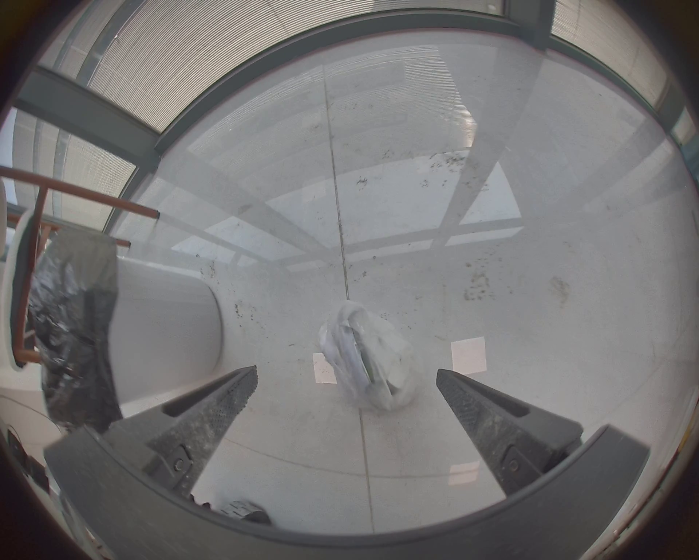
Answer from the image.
<question>How far does the camera sit from the point at 453,326?
1: 108 mm
2: 175 mm</question>
<answer>2: 175 mm</answer>
<question>depth from camera for the point at 202,354
1: 420 mm
2: 113 mm
3: 218 mm
4: 59 mm</question>
<answer>3: 218 mm</answer>
<question>Does the camera see the point at 218,249 from a shorter distance than the point at 420,139?
1: Yes
2: No</question>
<answer>2: No</answer>
<question>camera to the point at 447,196 distance pls
1: 557 mm
2: 326 mm
3: 191 mm</question>
<answer>3: 191 mm</answer>
<question>Let me know the depth of the point at 271,230.
1: 253 mm
2: 523 mm
3: 123 mm</question>
<answer>1: 253 mm</answer>
<question>how far away is the point at 277,338 from the camera in this shot
1: 57 mm
2: 28 mm
3: 230 mm
4: 114 mm</question>
<answer>3: 230 mm</answer>
